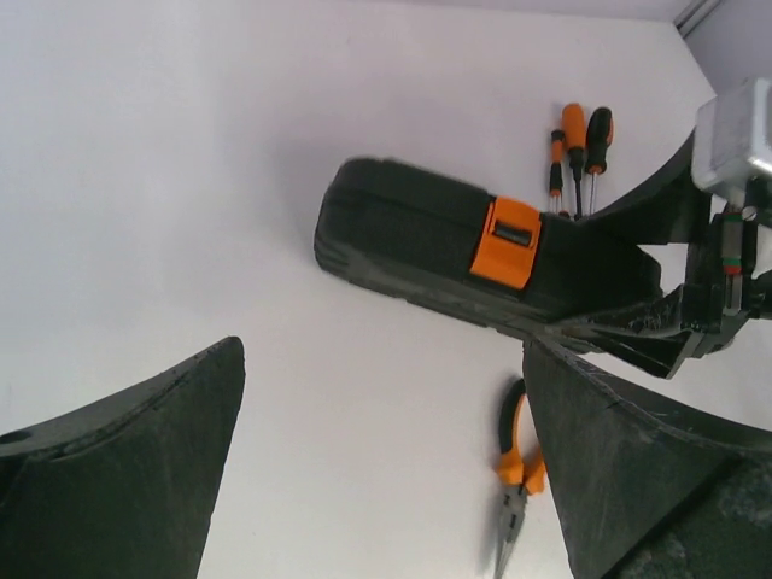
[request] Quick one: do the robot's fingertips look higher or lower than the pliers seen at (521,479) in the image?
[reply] In the image, the robot's fingertips appear higher than the pliers seen at (521,479).
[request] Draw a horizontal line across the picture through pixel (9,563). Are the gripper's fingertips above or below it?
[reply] The gripper's fingertips appear above pixel (9,563) in the picture.
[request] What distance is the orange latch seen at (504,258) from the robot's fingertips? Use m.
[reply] approx 0.163 m
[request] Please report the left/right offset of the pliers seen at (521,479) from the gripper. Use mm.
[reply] 111 mm right, more or less.
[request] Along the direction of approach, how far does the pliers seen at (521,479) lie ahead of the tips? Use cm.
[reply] The pliers seen at (521,479) is 4.5 cm ahead.
